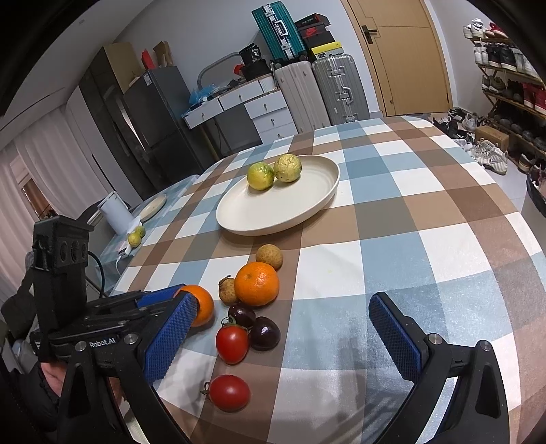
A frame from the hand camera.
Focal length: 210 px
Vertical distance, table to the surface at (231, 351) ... 20 mm.
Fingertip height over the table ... 59 mm.
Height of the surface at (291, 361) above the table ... 0 mm.
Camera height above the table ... 166 mm.
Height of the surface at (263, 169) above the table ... 41 mm.
